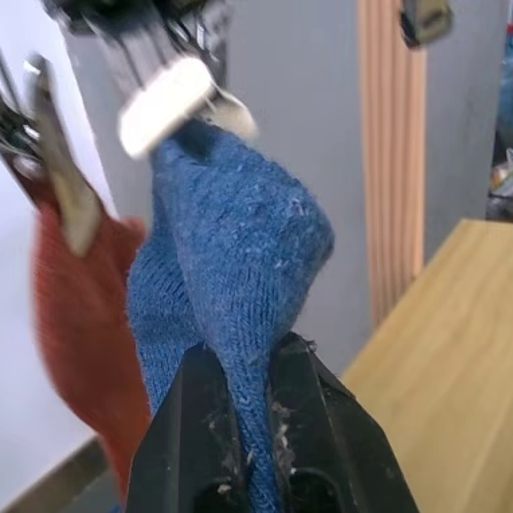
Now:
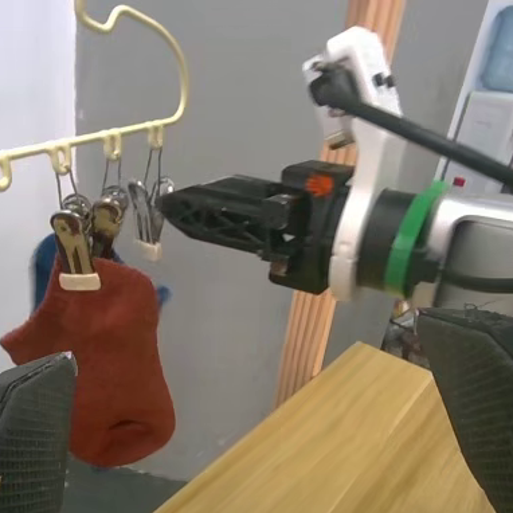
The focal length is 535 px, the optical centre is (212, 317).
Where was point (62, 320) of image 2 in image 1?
moved
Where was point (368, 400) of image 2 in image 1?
[499, 289]
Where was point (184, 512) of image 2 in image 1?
hidden
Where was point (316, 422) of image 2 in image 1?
[435, 334]
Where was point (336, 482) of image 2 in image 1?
[484, 409]
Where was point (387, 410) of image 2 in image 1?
out of view
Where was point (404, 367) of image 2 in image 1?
out of view
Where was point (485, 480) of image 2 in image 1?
on the gripper
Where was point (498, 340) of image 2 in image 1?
on the gripper
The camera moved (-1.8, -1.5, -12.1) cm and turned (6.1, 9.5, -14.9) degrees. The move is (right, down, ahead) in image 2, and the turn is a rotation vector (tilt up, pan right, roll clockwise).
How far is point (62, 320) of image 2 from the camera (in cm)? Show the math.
In image 1: it moved, so can't triangulate
Depth ≈ 23.9 cm
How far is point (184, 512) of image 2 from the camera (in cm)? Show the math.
In image 1: hidden, so can't triangulate
Depth ≈ 42.6 cm
